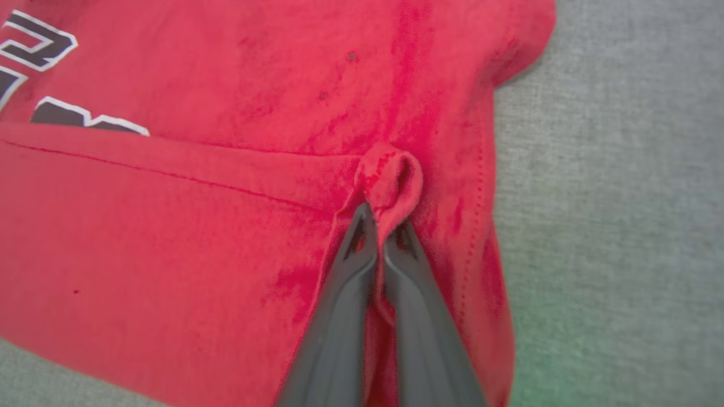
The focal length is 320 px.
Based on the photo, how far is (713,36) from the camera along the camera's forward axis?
0.097 meters

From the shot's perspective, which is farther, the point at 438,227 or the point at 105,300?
the point at 105,300

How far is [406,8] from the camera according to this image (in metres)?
0.113

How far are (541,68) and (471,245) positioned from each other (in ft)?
0.223

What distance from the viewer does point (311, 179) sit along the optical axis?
0.343 ft

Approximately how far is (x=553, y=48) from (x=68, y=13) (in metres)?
0.227

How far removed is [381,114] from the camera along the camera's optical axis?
0.107 metres

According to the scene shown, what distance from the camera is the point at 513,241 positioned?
3.66 inches

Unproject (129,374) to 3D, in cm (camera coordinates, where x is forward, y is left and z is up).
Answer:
(10.8, 7.8, -5.8)

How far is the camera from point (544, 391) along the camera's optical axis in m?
0.085

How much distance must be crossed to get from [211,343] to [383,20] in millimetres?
129

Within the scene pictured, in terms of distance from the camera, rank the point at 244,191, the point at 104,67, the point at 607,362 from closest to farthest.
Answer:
the point at 607,362, the point at 244,191, the point at 104,67

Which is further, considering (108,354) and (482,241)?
(108,354)

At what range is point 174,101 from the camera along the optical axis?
12.9 centimetres

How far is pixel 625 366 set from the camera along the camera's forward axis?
0.082m

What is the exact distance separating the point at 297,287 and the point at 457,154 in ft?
0.211

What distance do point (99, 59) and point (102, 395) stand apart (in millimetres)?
144

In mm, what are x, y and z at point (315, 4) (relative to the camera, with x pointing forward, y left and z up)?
(131, 20, 84)

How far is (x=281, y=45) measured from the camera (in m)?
0.127

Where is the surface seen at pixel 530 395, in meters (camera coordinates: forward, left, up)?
(0.085, -0.047, -0.054)

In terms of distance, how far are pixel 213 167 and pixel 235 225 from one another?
0.022 m

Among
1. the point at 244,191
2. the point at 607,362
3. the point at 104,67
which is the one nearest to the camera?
the point at 607,362

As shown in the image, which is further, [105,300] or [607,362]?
[105,300]
